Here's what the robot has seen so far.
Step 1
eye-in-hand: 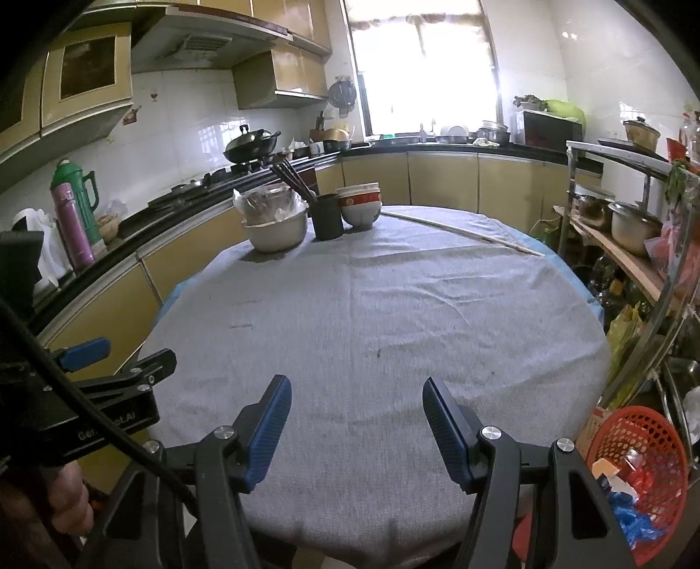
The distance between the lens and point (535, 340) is 29 centimeters.
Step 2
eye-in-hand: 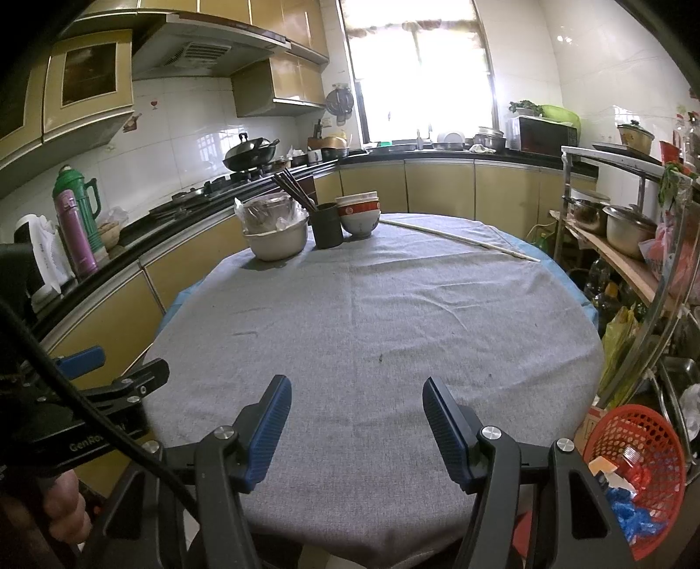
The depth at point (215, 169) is 130 centimeters.
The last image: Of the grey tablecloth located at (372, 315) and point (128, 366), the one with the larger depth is point (128, 366).
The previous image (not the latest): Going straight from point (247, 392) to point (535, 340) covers 36 centimeters.
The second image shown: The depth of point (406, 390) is 29 centimeters.
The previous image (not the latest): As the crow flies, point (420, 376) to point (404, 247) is 34 centimeters.
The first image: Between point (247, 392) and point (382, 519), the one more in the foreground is point (382, 519).
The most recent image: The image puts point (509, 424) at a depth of 22 centimeters.
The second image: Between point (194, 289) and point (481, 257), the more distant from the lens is point (194, 289).
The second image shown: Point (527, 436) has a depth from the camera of 20 centimeters.
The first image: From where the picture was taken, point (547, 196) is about 121 centimeters away.
